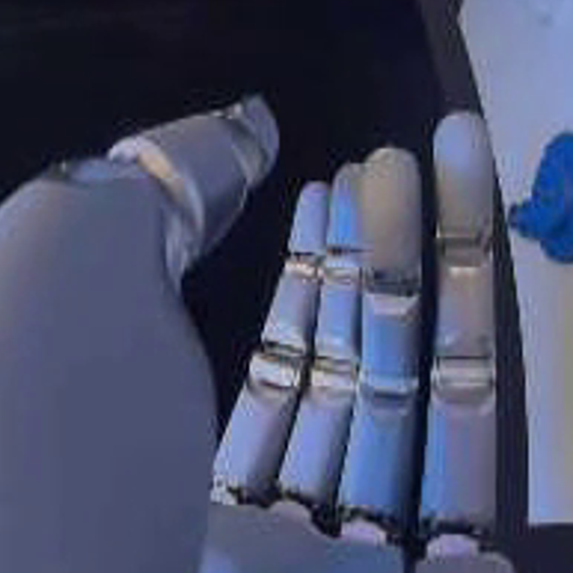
Q1. the depth at the point at (43, 57)? I need it in inches.
A1. roughly 33.9 inches

Q2. depth of the point at (108, 96)
I need it in inches.
A2. roughly 31.7 inches

Q3. What is the depth value of the point at (521, 48)? I need it in inches.
A3. roughly 10.5 inches

Q4. Report the point-to-point distance between the point at (102, 28) and the point at (515, 51). I need it in inches.
A4. roughly 37.8 inches

Q5. For the point at (102, 28) and the point at (515, 51), how much farther from the camera is the first? I need it in inches.
A5. roughly 23.3 inches

Q6. I want to know how far the point at (46, 69) is from the camera. I need it in inches.
A6. roughly 33.4 inches

